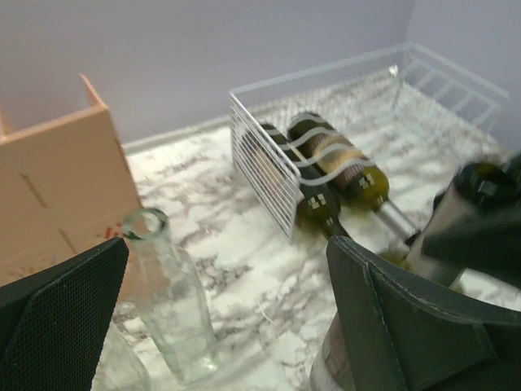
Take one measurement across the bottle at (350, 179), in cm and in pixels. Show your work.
Real size ~ 6.0 cm
Opposite edges: (339, 190), (368, 162)
Size in the image = sqrt((368 - 339)**2 + (190 - 162)**2) = 40 px
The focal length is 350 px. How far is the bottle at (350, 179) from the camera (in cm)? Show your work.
Distance from the camera = focal length * real size / size in the image = 350 * 6.0 / 40 = 52.5 cm
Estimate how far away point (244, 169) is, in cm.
59.9
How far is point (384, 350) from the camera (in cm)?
9.5
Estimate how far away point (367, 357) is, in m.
0.107
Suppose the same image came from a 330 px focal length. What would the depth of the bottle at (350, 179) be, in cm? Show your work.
Distance from the camera = focal length * real size / size in the image = 330 * 6.0 / 40 = 49.5 cm
